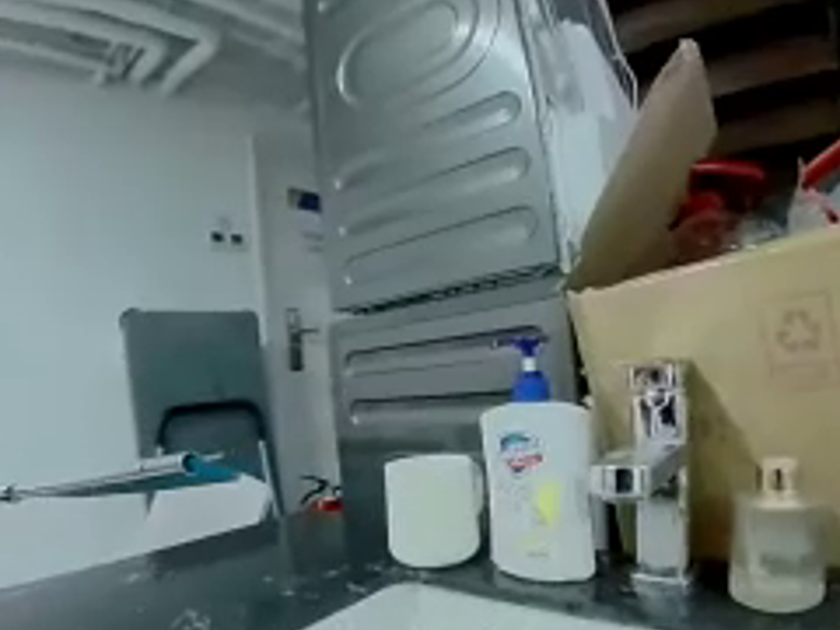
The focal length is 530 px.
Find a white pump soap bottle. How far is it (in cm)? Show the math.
Position in the image: (537, 442)
Edges: (539, 372), (539, 579)
Apparent span = 579 - 372 = 207 px
Physical span: about 17.2 cm
Distance = focal length * physical span / apparent span = 530 * 17.2 / 207 = 44.0 cm
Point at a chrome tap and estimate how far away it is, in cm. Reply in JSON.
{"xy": [645, 481], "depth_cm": 29.2}
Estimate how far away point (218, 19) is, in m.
2.108
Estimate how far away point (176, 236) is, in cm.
241.5
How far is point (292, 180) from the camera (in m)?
2.965
